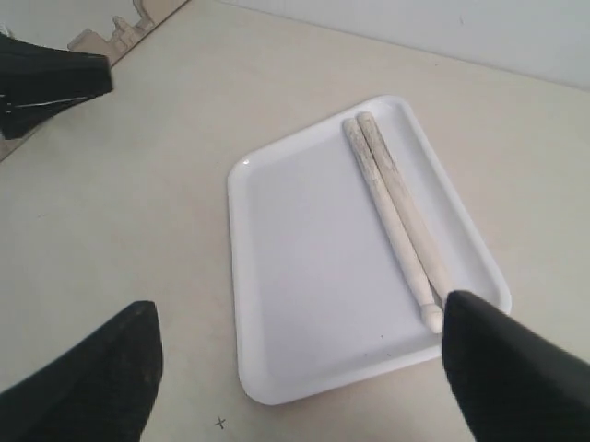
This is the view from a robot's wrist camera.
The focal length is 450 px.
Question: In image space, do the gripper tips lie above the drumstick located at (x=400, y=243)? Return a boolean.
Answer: False.

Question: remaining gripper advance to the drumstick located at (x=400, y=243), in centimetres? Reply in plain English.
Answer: The forward distance from the fingertips along the approach axis to the drumstick located at (x=400, y=243) is 21.8 cm.

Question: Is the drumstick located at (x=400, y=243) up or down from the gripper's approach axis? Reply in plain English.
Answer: To aim directly at the drumstick located at (x=400, y=243), the end effector must shift, in its own frame, down.

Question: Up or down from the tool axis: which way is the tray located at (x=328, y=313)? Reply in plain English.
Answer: In gripper coordinates, pointing straight at the tray located at (x=328, y=313) requires the gripper to move down.

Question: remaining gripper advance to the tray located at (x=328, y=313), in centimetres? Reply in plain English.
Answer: The forward distance from the fingertips along the approach axis to the tray located at (x=328, y=313) is 19.5 cm.

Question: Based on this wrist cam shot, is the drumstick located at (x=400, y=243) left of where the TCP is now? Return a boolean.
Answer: False

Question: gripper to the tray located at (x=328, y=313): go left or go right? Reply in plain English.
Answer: Compared with the jaws, the tray located at (x=328, y=313) is off to the right.

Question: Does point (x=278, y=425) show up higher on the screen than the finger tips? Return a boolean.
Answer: False.

